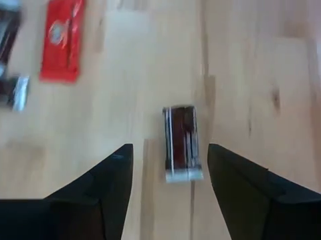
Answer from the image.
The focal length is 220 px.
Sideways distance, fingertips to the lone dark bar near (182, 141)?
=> right: 1.4cm
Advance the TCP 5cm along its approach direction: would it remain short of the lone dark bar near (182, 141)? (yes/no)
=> yes
